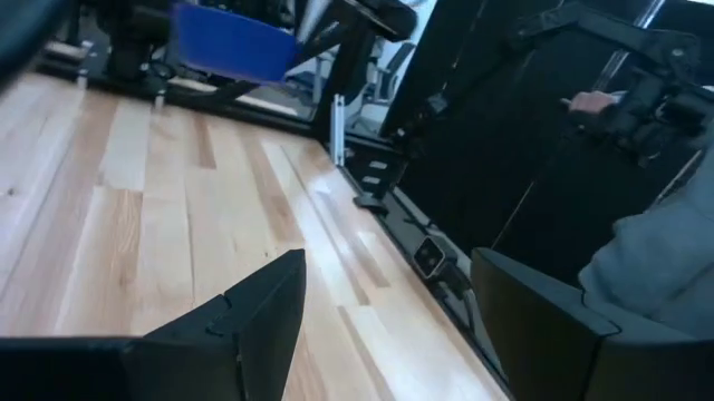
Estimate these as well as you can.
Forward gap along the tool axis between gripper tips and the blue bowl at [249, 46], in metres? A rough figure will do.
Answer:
0.25
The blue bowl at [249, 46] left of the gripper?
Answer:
yes
